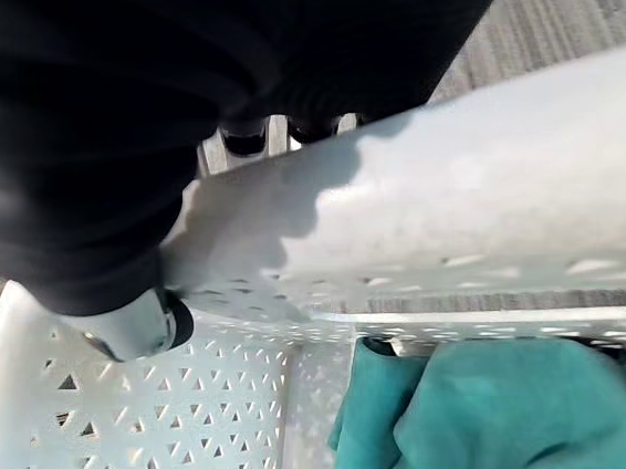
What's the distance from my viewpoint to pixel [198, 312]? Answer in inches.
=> 5.8 inches.
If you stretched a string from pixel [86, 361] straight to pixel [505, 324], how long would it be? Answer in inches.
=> 6.2 inches.
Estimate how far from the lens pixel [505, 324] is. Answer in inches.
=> 5.6 inches.
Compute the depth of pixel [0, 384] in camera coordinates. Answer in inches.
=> 3.1 inches.
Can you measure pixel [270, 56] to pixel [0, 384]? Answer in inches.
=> 4.0 inches.
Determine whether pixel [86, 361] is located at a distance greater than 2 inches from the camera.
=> Yes.
